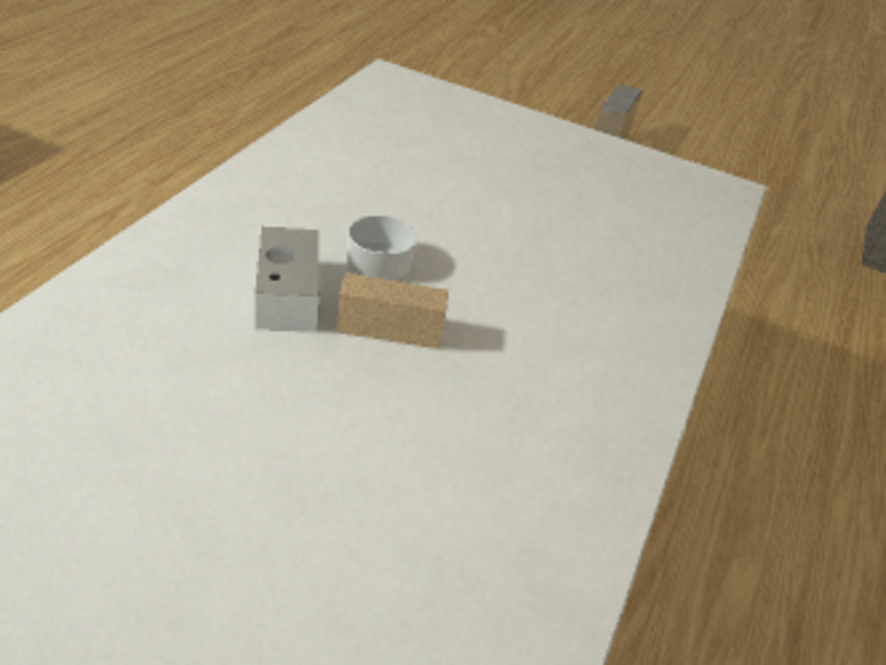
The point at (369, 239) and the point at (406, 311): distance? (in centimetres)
16.0
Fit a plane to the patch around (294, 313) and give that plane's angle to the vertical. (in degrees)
0
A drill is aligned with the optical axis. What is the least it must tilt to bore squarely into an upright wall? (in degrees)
39
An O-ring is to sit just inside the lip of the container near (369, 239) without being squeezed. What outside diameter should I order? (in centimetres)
6.5
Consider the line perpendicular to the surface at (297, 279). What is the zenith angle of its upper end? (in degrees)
1
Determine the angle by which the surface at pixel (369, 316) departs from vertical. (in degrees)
0
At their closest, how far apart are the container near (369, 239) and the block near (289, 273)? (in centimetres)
2.8
